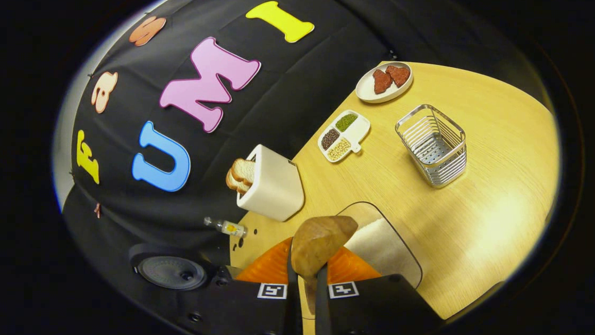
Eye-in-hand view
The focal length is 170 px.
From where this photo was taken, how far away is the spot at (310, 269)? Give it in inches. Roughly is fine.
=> 3in
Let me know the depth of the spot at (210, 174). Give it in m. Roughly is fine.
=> 0.68m
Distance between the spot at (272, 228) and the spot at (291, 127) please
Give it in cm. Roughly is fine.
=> 44cm
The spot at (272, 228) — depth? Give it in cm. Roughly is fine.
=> 54cm
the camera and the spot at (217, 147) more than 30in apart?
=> No
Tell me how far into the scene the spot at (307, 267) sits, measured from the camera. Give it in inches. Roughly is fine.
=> 3in
